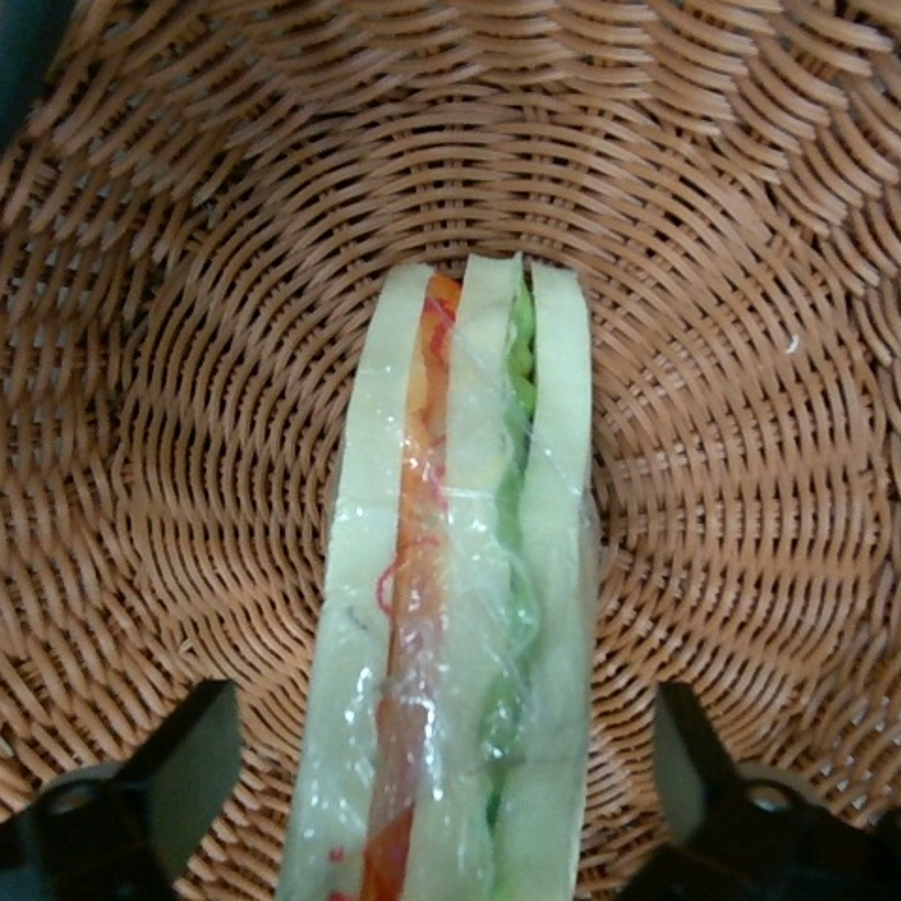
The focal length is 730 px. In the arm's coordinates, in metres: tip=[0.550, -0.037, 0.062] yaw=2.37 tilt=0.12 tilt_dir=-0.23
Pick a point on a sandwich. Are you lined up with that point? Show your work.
Sandwich: pixel (447, 620)
Going straight down, the gripper lands at: (452, 693)
Offset right in the image ≈ 0.005 m
Offset up in the image ≈ 0.032 m
Image right, in the arm's axes = (cos(yaw), sin(yaw)) = (cos(2.37), sin(2.37)) = (-0.717, 0.697)
Image up, in the arm's axes = (-sin(yaw), cos(yaw)) = (-0.697, -0.717)
Move = offset right × image right + offset up × image up = 0.005 × (-0.717, 0.697) + 0.032 × (-0.697, -0.717) = (-0.026, -0.019) m
Goal = tip + move = (0.550, -0.037) + (-0.026, -0.019) = (0.524, -0.056) m
Length of the move = √((-0.026)² + (-0.019)²) = 0.032 m
Lined up (within 0.02 m)? 0.032 ≥ 0.02, so no
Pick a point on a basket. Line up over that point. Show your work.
Basket: pixel (802, 376)
Going straight down, the gripper lands at: (452, 693)
Offset right in the image ≈ 0.084 m
Offset up in the image ≈ 0.066 m
Image right, in the arm's axes = (cos(yaw), sin(yaw)) = (cos(2.37), sin(2.37)) = (-0.717, 0.697)
Image up, in the arm's axes = (-sin(yaw), cos(yaw)) = (-0.697, -0.717)
Move = offset right × image right + offset up × image up = 0.084 × (-0.717, 0.697) + 0.066 × (-0.697, -0.717) = (-0.106, 0.011) m
Goal = tip + move = (0.550, -0.037) + (-0.106, 0.011) = (0.444, -0.026) m
Length of the move = √((-0.106)² + 0.011²) = 0.107 m
Lined up before moving (within 0.02 m)? 0.107 ≥ 0.02, so no
